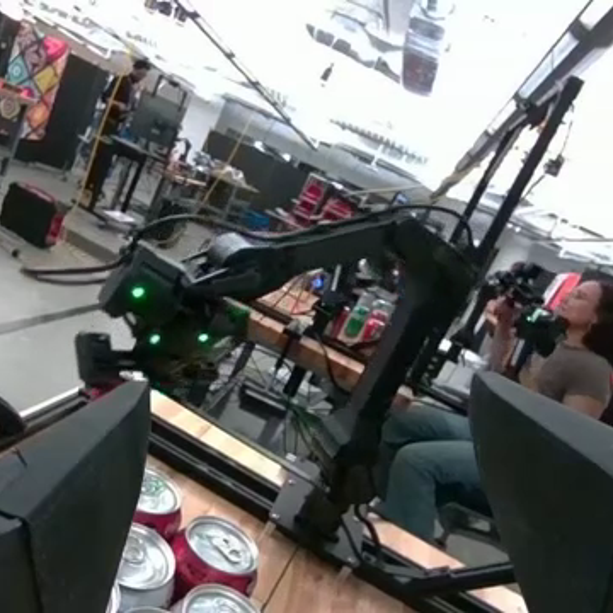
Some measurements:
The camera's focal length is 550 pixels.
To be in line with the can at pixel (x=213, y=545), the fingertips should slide 3.2 cm left.
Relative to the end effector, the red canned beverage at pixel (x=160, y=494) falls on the left.
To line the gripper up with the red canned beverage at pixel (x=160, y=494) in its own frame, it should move 7.2 cm left and 20.7 cm down.
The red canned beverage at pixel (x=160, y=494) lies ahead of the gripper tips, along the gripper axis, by 23.4 cm.
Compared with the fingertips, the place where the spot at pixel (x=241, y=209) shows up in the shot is higher.
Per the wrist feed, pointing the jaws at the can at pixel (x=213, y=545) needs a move down.
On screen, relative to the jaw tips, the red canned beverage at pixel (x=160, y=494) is lower.
